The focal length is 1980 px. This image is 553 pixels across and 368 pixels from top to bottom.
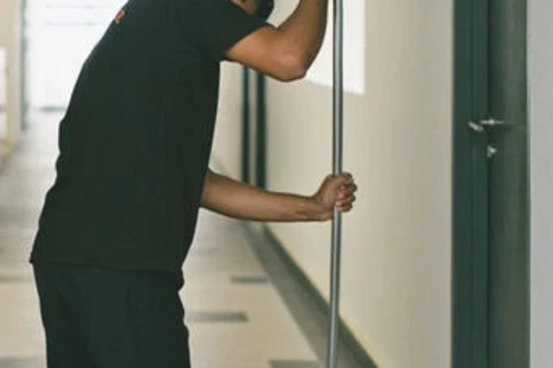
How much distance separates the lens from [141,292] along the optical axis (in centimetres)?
359

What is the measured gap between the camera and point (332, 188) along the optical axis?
3.81m

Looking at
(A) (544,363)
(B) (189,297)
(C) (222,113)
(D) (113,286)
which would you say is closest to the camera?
(D) (113,286)

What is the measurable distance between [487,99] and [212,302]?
3.85 meters

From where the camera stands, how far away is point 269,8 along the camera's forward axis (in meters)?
3.68

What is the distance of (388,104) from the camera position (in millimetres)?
6738

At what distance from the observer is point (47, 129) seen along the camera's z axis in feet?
74.5

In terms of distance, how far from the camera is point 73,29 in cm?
2743

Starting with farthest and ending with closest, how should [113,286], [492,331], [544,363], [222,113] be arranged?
[222,113]
[492,331]
[544,363]
[113,286]

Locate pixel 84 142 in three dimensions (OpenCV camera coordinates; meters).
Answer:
(-0.35, -0.08, 3.59)

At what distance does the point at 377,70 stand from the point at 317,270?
6.11ft

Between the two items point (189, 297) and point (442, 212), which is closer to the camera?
point (442, 212)

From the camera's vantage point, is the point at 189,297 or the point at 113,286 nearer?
the point at 113,286

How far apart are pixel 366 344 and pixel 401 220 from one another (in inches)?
33.7

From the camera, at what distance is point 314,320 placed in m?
8.47

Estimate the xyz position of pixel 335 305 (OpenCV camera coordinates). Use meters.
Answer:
(0.12, 0.24, 3.95)

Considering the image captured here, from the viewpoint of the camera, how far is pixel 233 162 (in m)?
15.4

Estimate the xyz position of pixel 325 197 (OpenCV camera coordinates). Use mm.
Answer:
(94, 27, 3810)

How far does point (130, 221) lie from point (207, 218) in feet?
31.3

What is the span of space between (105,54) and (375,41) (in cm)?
364

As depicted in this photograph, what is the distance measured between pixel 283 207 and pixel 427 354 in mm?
2087

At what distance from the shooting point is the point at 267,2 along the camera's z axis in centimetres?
368
